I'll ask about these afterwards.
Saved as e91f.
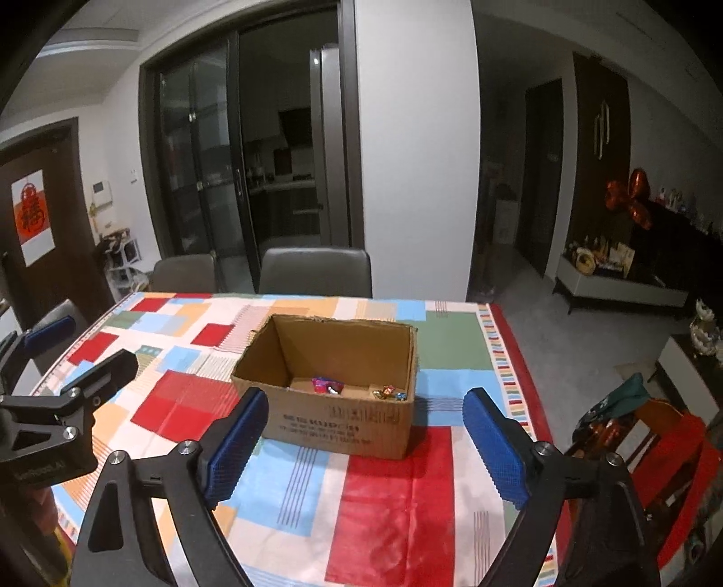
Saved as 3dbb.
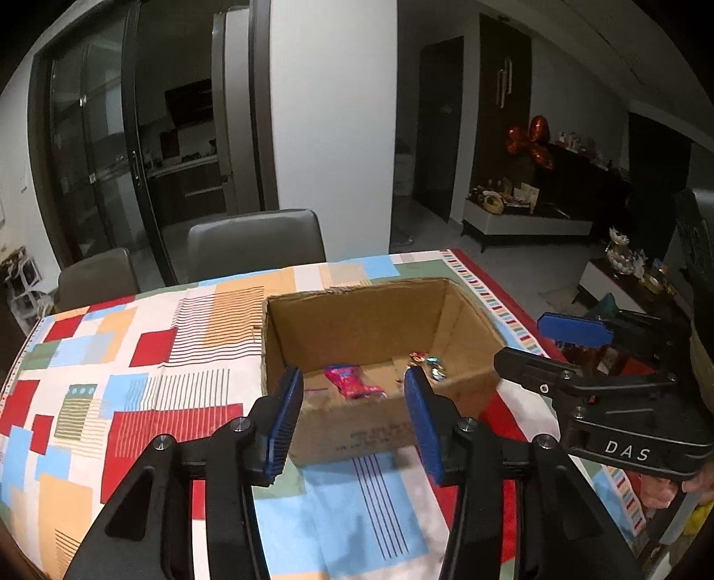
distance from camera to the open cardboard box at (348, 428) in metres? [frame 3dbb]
0.23 m
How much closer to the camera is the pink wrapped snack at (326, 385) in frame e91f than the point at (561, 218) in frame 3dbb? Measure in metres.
1.76 m
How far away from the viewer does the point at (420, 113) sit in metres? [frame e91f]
1.07 m
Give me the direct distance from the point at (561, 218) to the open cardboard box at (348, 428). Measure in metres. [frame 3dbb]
3.18 m
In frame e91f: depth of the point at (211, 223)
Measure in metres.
1.65 m
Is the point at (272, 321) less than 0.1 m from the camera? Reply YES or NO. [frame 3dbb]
NO
